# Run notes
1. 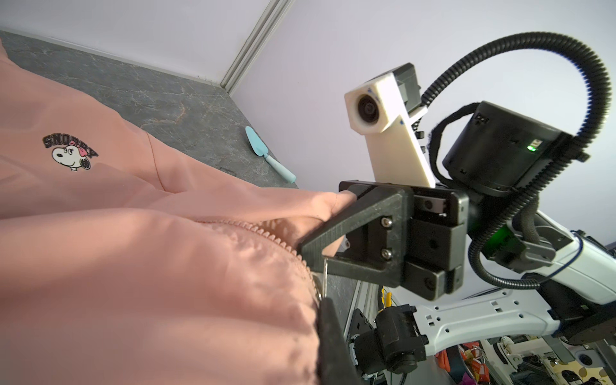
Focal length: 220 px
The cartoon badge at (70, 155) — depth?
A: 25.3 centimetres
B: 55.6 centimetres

A: 25.3 centimetres

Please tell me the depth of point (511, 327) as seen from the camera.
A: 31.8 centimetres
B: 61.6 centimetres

A: 31.8 centimetres

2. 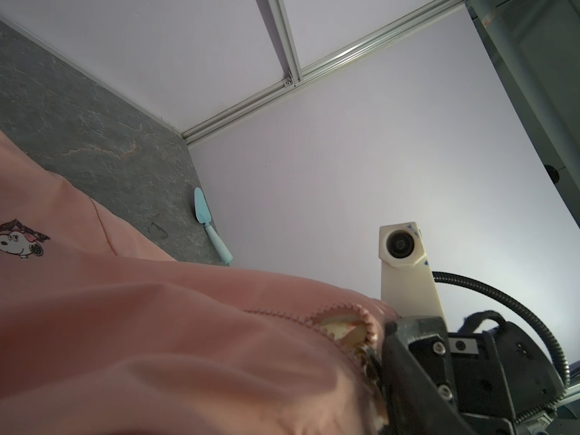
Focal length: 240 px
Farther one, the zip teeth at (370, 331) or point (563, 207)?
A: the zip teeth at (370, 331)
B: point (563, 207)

B: point (563, 207)

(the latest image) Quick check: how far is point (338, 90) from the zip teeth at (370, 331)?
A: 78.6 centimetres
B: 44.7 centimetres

A: 78.6 centimetres

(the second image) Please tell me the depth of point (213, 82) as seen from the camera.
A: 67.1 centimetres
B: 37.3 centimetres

A: 67.1 centimetres

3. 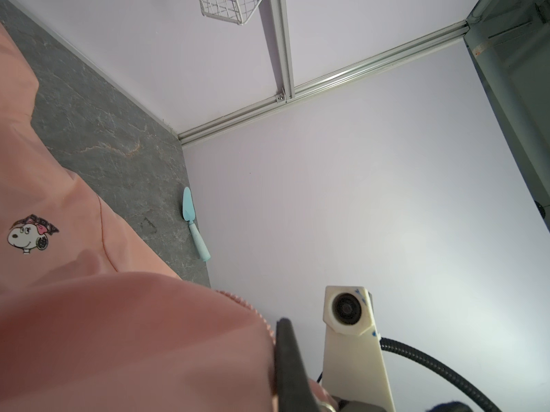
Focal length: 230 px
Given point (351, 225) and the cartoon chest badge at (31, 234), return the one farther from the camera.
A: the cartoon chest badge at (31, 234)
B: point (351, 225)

B: point (351, 225)

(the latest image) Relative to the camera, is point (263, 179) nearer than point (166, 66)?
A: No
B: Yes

A: No

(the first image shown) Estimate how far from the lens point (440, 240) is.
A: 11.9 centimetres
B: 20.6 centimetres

A: 11.9 centimetres

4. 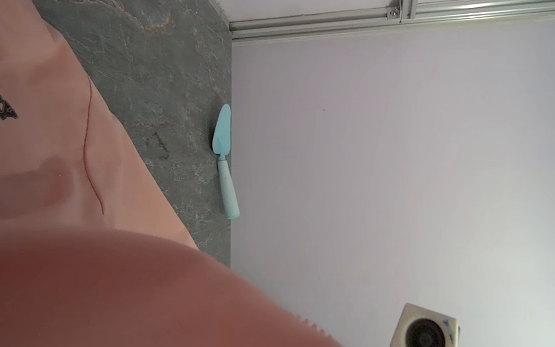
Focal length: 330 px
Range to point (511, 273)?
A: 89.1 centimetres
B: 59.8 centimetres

B: 59.8 centimetres

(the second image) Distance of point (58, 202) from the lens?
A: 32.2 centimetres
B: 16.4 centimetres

A: 32.2 centimetres

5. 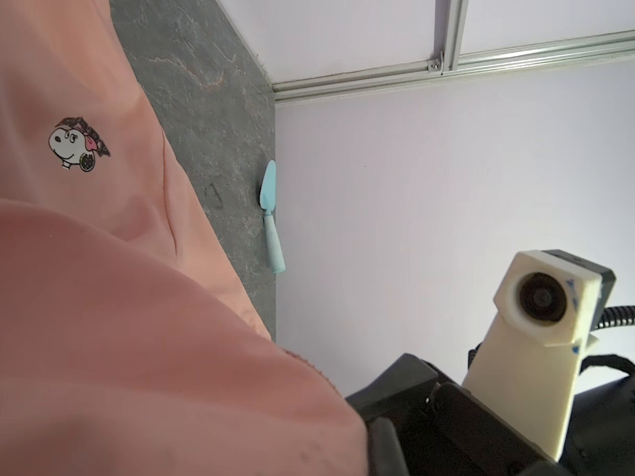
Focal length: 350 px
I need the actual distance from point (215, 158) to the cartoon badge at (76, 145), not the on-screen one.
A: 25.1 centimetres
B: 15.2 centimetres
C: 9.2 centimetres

A: 25.1 centimetres

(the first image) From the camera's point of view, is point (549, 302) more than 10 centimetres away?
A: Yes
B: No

A: Yes

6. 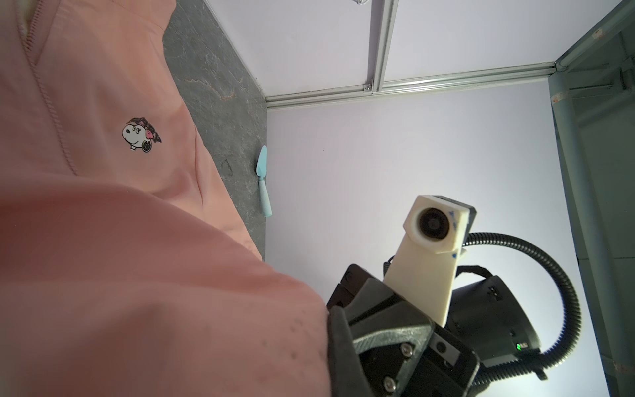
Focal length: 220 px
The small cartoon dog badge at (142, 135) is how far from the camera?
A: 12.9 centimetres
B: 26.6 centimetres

B: 26.6 centimetres

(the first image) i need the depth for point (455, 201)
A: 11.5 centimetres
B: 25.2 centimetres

A: 11.5 centimetres

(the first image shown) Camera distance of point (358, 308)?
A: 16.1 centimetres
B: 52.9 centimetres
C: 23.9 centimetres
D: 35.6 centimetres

B: 52.9 centimetres

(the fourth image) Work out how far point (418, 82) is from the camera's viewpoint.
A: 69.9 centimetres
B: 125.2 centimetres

A: 69.9 centimetres

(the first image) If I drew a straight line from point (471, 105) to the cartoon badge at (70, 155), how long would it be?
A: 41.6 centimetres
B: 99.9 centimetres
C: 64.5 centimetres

A: 41.6 centimetres

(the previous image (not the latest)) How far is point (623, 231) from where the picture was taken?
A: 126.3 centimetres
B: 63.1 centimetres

B: 63.1 centimetres

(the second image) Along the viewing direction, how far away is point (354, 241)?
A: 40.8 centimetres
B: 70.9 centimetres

B: 70.9 centimetres

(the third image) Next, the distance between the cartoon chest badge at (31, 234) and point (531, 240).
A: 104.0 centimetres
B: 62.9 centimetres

A: 104.0 centimetres

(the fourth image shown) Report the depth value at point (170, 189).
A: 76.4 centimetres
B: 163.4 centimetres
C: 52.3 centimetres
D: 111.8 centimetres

C: 52.3 centimetres

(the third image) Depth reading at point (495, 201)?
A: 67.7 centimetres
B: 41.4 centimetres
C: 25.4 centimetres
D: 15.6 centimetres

A: 67.7 centimetres

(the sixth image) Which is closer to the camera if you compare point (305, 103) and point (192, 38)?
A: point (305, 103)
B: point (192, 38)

B: point (192, 38)

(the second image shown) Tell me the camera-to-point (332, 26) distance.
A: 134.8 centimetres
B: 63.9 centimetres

B: 63.9 centimetres

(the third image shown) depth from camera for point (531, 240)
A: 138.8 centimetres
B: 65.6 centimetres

B: 65.6 centimetres

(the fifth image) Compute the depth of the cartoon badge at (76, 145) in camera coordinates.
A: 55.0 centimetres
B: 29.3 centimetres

B: 29.3 centimetres

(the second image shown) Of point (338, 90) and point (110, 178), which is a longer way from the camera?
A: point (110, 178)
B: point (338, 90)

B: point (338, 90)

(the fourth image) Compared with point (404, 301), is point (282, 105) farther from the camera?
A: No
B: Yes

B: Yes

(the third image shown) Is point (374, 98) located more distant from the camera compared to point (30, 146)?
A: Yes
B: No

A: Yes

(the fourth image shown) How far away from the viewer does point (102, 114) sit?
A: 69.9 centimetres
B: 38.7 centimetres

B: 38.7 centimetres

